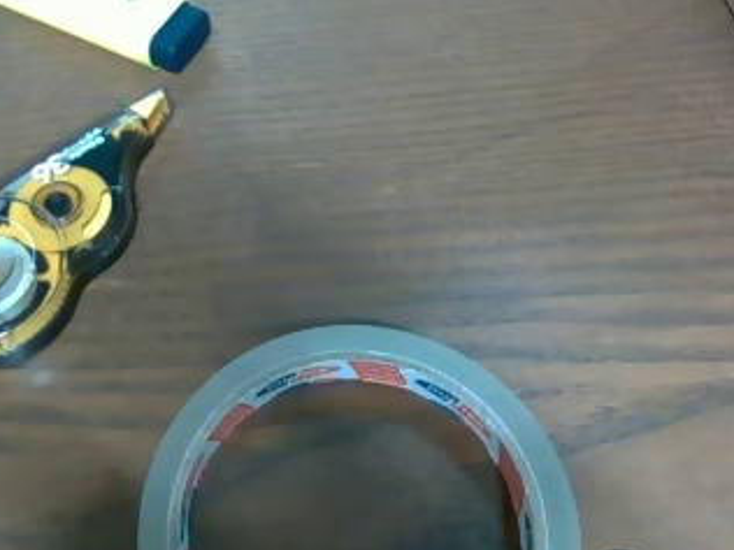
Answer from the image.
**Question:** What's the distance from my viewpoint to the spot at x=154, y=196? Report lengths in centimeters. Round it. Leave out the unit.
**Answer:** 22

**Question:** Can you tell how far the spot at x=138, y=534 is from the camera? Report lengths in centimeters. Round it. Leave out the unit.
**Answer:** 16

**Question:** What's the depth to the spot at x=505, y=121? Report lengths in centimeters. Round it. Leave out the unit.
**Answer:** 23

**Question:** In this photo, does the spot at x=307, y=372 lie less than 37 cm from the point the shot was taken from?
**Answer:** yes

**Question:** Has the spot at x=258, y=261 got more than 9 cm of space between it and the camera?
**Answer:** yes

